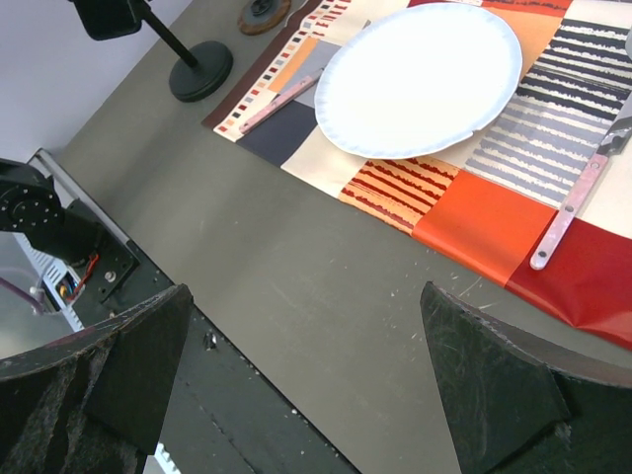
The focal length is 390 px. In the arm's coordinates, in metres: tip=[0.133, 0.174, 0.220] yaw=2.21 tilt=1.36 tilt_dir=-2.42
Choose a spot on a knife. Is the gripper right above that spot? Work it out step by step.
Knife: at (613, 143)
Where the gripper would land: (402, 371)
Offset right in the picture: about 0.202 m
Offset up in the picture: about 0.174 m
Picture right, in the arm's axes = (cos(yaw), sin(yaw)) = (cos(2.21), sin(2.21)) = (-0.597, 0.803)
Picture up, in the arm's axes = (-sin(yaw), cos(yaw)) = (-0.803, -0.597)
Move = offset right * picture right + offset up * picture up = 0.202 * (-0.597, 0.803) + 0.174 * (-0.803, -0.597) = (-0.260, 0.058) m
Target = tip + move = (0.133, 0.174) + (-0.260, 0.058) = (-0.127, 0.232) m
Length of the move = sqrt((-0.260)^2 + 0.058^2) = 0.266 m
Lined up (within 0.02 m)? 0.266 >= 0.02, so no
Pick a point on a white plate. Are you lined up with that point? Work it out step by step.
White plate: at (429, 74)
Where the gripper would land: (402, 371)
Offset right in the picture: about 0.064 m
Offset up in the picture: about 0.302 m
Picture right, in the arm's axes = (cos(yaw), sin(yaw)) = (cos(2.21), sin(2.21)) = (-0.597, 0.803)
Picture up, in the arm's axes = (-sin(yaw), cos(yaw)) = (-0.803, -0.597)
Move = offset right * picture right + offset up * picture up = 0.064 * (-0.597, 0.803) + 0.302 * (-0.803, -0.597) = (-0.281, -0.129) m
Target = tip + move = (0.133, 0.174) + (-0.281, -0.129) = (-0.148, 0.045) m
Length of the move = sqrt((-0.281)^2 + (-0.129)^2) = 0.309 m
Lined up (within 0.02 m)? 0.309 >= 0.02, so no
